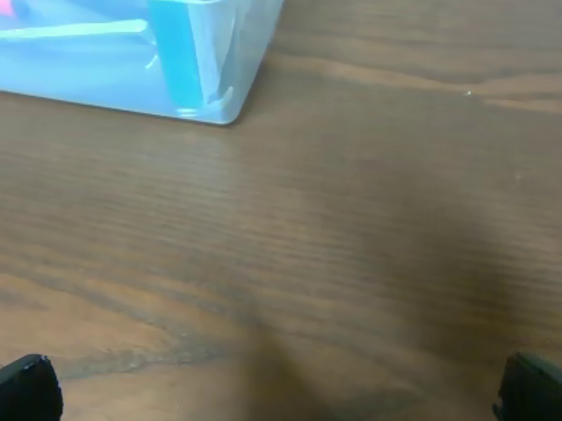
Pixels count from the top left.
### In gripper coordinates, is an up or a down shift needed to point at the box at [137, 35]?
up

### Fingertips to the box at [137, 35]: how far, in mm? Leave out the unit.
196

